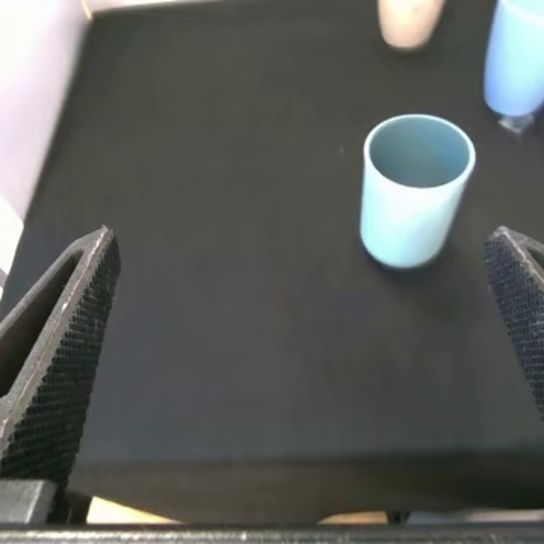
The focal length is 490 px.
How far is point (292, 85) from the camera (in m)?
0.543
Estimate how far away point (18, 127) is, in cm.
48.5
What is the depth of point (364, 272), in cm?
38.9
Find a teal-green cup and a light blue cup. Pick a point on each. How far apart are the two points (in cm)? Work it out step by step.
Teal-green cup: pixel (414, 191), depth ≈ 31.6 cm
Light blue cup: pixel (534, 56), depth ≈ 40.4 cm
Offset across the image ≈ 18.1 cm
Depth offset = 40.4 − 31.6 = 8.8 cm
Total distance = √(offset across the image² + depth offset²) = √(18.1² + 8.8²) = 20.1 cm
